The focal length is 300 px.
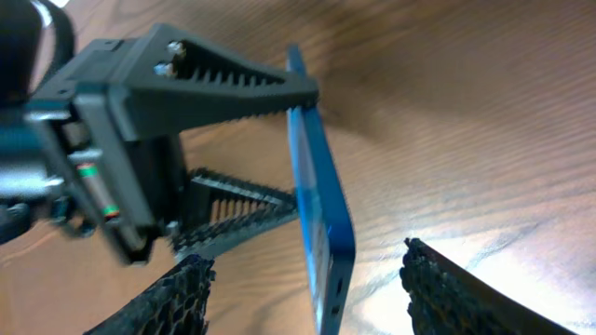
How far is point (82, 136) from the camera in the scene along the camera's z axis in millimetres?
110

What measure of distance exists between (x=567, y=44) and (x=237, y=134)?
296 millimetres

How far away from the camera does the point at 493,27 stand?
0.23 meters

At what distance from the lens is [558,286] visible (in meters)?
0.21

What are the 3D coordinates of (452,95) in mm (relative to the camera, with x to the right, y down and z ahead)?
(129, -58, 247)

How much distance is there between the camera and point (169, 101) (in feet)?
0.35

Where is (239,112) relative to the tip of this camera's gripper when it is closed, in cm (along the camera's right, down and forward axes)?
(-2.2, -5.6, 2.6)

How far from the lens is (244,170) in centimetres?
33.9

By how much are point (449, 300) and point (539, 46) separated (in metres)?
0.24

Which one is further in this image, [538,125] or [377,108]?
[377,108]

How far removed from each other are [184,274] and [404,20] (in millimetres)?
273

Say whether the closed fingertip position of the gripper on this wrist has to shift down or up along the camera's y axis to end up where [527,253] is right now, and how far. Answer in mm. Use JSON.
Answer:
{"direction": "down", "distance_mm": 30}

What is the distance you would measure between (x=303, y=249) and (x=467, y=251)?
146 millimetres

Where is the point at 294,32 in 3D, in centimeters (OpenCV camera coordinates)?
(0.0, -13.9, 31.2)

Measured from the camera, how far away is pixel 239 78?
0.447 ft

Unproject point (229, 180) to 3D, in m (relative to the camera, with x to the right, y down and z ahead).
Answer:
(-0.043, 0.010, 0.199)

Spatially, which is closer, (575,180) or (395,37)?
(575,180)

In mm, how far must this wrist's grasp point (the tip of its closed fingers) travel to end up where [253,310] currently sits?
273

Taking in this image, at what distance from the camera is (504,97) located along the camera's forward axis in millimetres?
231

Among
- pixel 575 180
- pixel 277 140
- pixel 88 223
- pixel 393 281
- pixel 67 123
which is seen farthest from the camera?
pixel 277 140

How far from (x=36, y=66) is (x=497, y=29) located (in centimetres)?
31.1

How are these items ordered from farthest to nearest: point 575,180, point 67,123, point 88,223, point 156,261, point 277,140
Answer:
point 156,261 > point 277,140 > point 575,180 > point 88,223 > point 67,123

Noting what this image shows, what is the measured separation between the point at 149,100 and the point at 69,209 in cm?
7.2

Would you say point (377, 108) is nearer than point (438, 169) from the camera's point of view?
No

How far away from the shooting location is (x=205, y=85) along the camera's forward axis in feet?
0.38

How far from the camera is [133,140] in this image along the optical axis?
0.375ft

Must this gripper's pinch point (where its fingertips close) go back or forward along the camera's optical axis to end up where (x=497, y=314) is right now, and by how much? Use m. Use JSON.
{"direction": "back", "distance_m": 0.037}
